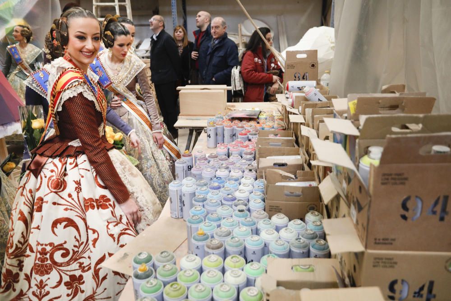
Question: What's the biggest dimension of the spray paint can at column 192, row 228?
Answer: 20.2 cm, roughly.

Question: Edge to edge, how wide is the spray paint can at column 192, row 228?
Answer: Best guess: 6.9 cm.

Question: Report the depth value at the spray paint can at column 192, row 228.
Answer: Maybe 277.8 cm.

